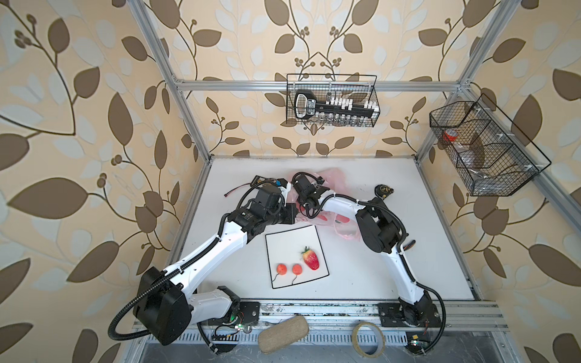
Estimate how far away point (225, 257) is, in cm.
50.8
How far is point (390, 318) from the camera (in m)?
0.74
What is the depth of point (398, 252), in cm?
60.7
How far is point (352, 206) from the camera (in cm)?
64.0
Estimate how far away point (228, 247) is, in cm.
49.8
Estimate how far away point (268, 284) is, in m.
0.81
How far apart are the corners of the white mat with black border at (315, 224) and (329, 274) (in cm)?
20.4
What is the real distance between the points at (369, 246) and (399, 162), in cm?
72.6
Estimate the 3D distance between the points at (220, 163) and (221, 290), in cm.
73.1
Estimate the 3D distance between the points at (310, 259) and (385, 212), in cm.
35.4
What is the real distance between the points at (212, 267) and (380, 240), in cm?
41.7
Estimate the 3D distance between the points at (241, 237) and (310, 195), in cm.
32.7
